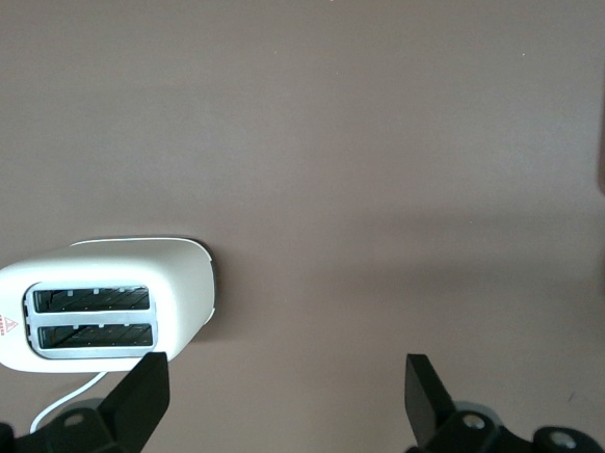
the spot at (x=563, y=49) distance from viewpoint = 545 mm
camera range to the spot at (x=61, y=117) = 576 mm
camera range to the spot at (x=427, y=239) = 577 mm
